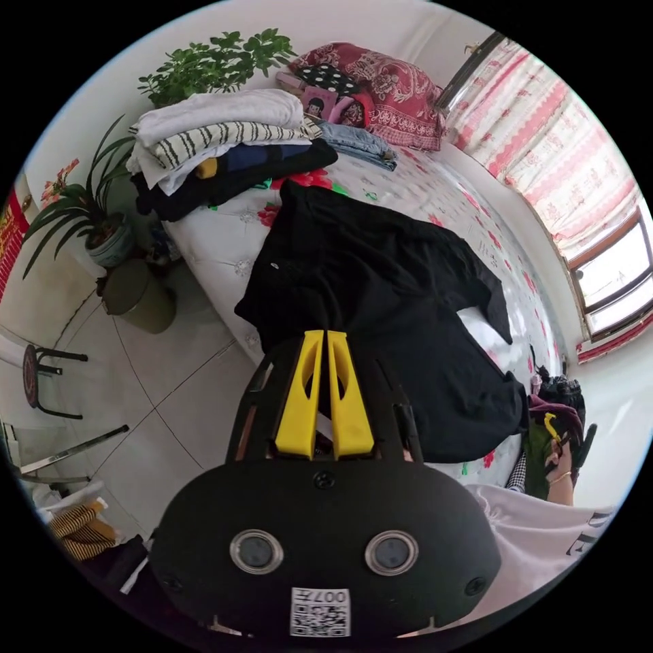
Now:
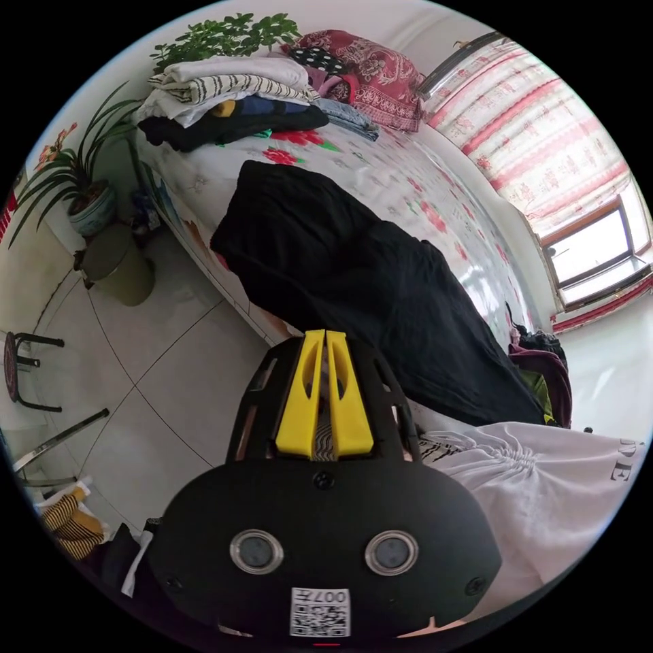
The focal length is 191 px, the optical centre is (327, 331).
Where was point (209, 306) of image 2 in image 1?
[228, 336]
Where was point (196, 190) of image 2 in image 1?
[191, 263]
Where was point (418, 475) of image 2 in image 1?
on the gripper
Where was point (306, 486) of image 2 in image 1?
on the gripper
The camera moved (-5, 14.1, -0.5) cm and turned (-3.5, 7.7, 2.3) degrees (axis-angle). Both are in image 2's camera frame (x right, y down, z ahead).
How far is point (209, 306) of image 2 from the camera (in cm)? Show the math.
In image 1: (228, 336)
Lens distortion: too large to triangulate
Depth by eye ≈ 97.2 cm
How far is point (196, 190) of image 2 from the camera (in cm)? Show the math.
In image 1: (191, 263)
Lens distortion: too large to triangulate
Depth by eye ≈ 26.3 cm
